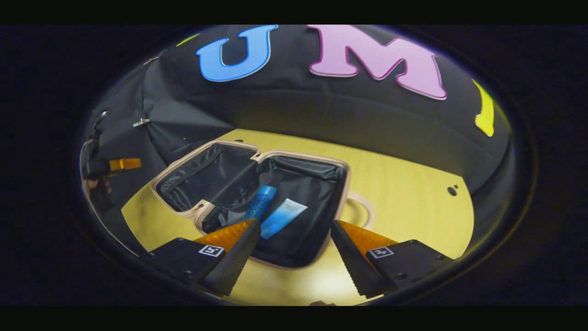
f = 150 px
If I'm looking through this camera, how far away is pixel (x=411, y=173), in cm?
39.4

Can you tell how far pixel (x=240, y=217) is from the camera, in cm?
28.4

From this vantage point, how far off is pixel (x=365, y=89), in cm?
30.0

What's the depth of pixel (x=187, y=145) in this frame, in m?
0.657

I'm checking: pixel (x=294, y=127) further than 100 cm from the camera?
no

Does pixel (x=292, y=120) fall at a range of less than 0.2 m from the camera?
no

